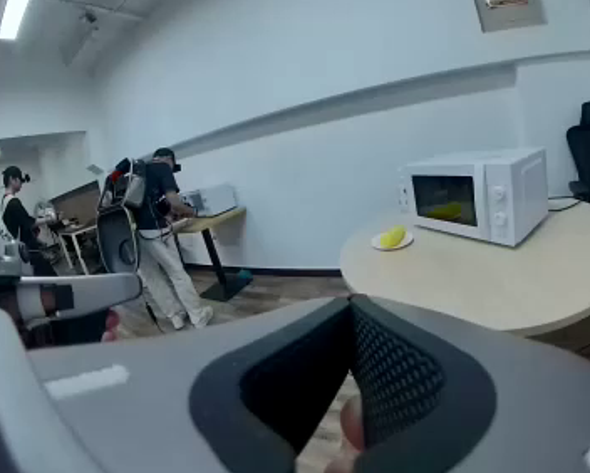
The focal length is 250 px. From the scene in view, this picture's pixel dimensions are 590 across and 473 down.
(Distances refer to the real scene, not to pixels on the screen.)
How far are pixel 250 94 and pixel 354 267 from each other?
1.725 metres

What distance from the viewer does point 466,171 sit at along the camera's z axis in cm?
61.3

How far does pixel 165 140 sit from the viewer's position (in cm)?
258.6

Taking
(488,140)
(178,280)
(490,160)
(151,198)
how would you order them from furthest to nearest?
(178,280)
(151,198)
(488,140)
(490,160)

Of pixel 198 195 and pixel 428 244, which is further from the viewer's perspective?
pixel 198 195

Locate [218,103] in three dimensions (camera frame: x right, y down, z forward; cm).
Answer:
(-72.5, -113.8, 205.3)

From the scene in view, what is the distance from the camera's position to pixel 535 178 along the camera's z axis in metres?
0.537

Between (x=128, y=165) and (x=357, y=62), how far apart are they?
5.952 ft

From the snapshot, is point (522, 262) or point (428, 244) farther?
point (428, 244)

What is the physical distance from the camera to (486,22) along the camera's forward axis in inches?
34.24

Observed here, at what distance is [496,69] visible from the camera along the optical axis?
3.438 feet

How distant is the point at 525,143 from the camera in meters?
1.123

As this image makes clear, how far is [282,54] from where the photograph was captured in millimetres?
1600

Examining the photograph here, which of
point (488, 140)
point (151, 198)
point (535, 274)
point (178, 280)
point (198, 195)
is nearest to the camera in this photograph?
point (535, 274)

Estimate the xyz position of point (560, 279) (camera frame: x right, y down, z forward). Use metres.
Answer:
(0.585, 0.140, 0.390)

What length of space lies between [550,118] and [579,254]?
1.261m

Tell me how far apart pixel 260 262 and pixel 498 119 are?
2463 mm

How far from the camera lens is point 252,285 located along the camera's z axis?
256.1 centimetres

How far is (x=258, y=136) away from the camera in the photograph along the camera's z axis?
7.015 ft

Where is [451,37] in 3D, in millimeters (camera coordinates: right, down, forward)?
(915, -1185, 1014)

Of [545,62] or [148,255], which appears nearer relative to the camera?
[545,62]

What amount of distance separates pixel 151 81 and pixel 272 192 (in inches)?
76.60

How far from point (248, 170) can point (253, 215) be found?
439 millimetres
